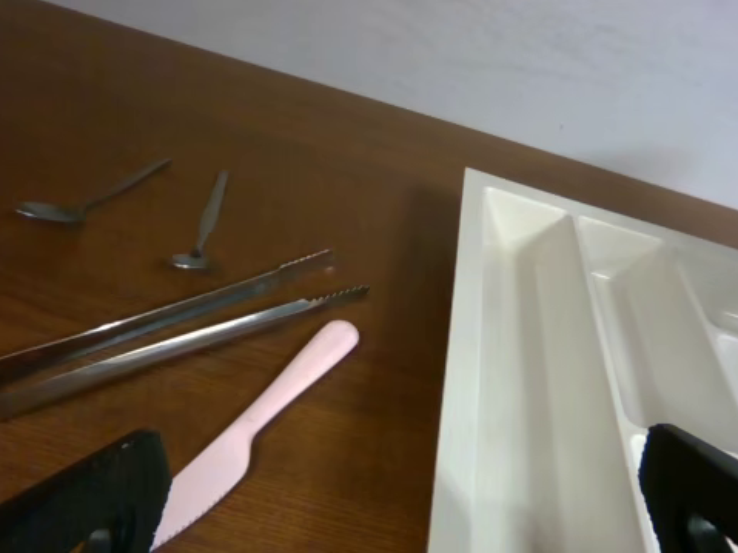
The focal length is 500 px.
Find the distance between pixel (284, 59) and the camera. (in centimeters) approximately 58.5 centimeters
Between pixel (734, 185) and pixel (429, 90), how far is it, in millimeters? approximately 386 millimeters
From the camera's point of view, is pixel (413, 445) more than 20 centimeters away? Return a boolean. true
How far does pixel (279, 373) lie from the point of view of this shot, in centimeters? approximately 28.2 centimeters
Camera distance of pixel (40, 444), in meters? approximately 0.231 meters
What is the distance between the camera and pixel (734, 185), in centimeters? approximately 56.7 centimeters
